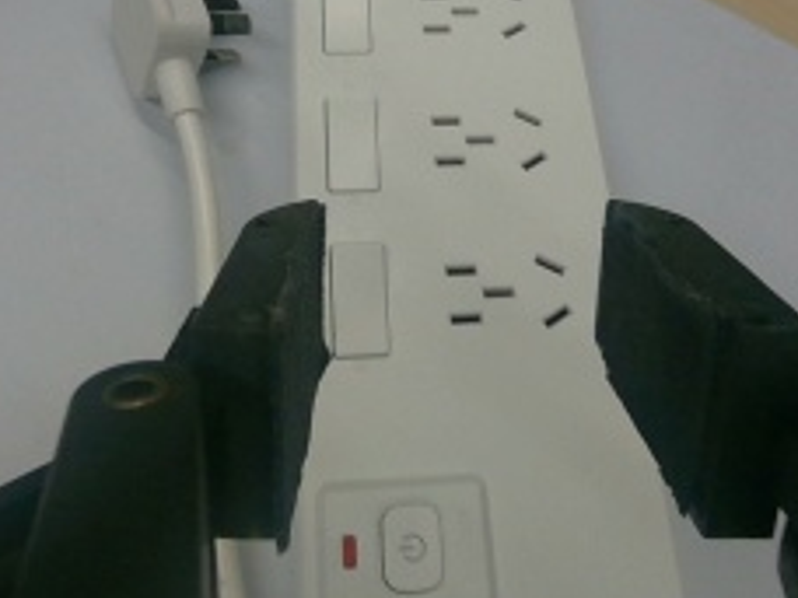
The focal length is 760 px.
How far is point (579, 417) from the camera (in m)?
0.181
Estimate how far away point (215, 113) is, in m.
0.235
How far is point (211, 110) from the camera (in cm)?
23.6
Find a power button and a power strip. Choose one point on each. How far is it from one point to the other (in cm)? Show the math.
Power button: pixel (407, 522), depth ≈ 16.7 cm
Power strip: pixel (481, 526), depth ≈ 16.8 cm
Offset across the image ≈ 1.6 cm
Depth offset = 16.8 − 16.7 = 0.1 cm
Total distance = √(offset across the image² + depth offset²) = √(1.6² + 0.1²) = 1.6 cm
